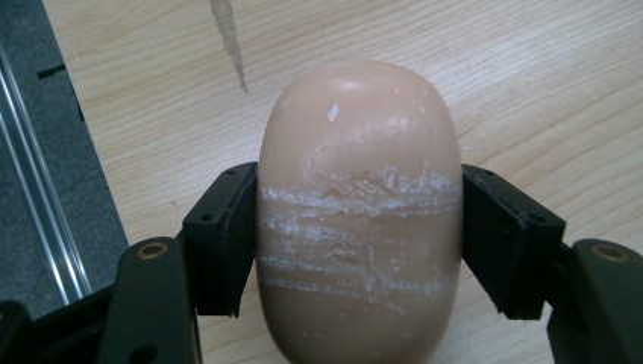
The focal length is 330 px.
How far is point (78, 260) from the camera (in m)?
0.845
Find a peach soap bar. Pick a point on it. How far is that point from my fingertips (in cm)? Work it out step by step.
Where the fingertips would meet: at (349, 204), depth ≈ 11.4 cm
Peach soap bar: at (360, 203), depth ≈ 7.1 cm
Ahead = object depth - fingertip depth = 7.1 - 11.4 = -4.3 cm
Right of the fingertips ≈ -0.1 cm
Down from the fingertips ≈ -0.3 cm
Distance = √(ahead² + right² + down²) = √((-4.3)² + (-0.1)² + (-0.3)²) = 4.3 cm
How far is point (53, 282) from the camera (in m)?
0.850
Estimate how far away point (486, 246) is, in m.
0.076
